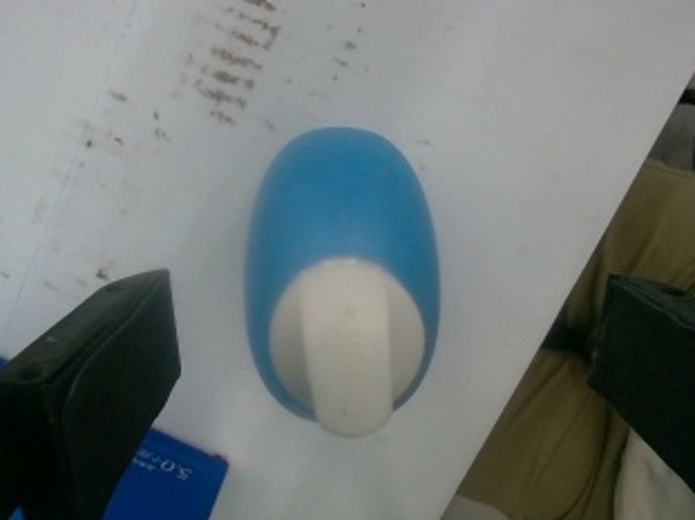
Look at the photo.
Is point (237,467) at a shallower depth than point (284,266)? -> no
Camera distance of point (271,16)? -> Estimated at 26.8cm.
Could you estimate how far point (68,485) is from the camera? -> It's roughly 6.4cm from the lens.
What's the range from the camera to point (653,99)? -> It's 28.4cm away.
Depth estimate for point (658,88), please. -> Somewhere near 28.3cm.
